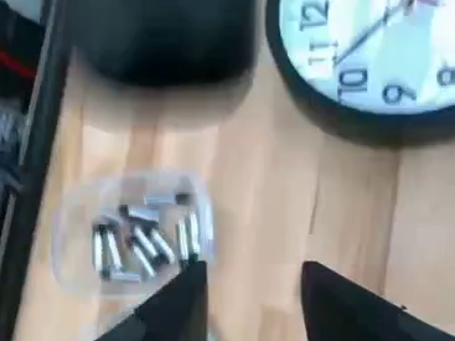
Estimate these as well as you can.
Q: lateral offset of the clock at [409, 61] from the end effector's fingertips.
right by 0.121m
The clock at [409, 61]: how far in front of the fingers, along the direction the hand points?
0.202m
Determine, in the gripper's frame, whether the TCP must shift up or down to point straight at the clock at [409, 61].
up
